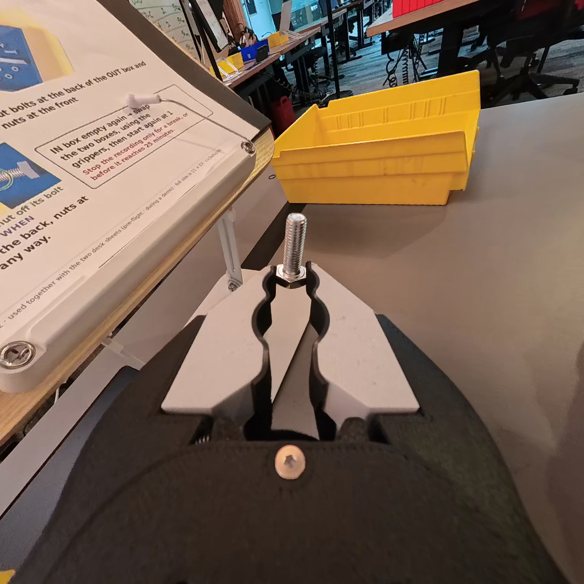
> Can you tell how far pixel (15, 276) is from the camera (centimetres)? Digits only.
12.3
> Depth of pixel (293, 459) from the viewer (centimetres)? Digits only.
5.2
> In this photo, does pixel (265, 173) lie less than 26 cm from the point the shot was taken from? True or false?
False
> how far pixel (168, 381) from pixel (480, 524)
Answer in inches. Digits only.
2.9
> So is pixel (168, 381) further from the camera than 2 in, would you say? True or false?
True
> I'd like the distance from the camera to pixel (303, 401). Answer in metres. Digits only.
0.233
